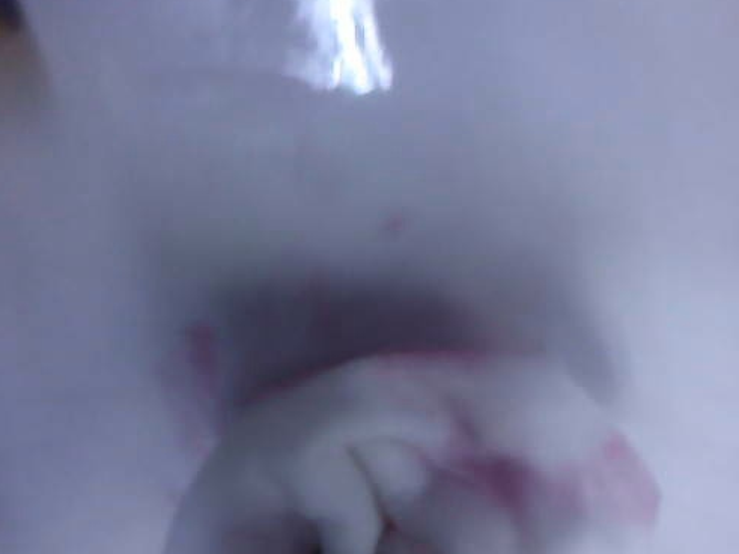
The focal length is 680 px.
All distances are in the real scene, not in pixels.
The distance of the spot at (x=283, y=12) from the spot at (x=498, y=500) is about 8 centimetres.
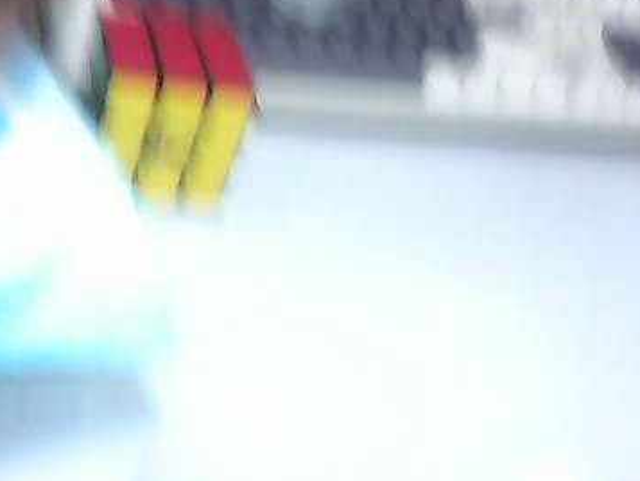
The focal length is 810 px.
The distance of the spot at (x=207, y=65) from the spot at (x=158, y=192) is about 6 centimetres.
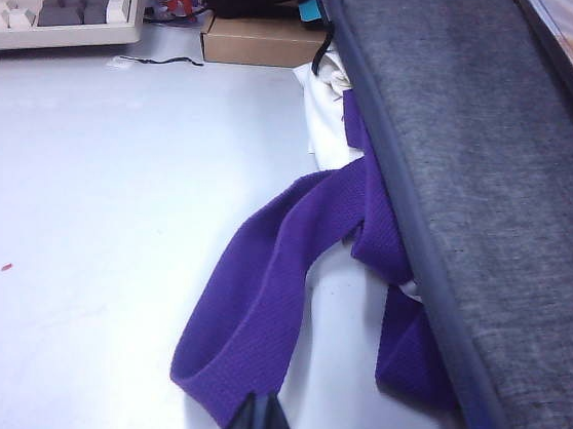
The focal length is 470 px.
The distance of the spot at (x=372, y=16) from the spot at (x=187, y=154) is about 16 centimetres.
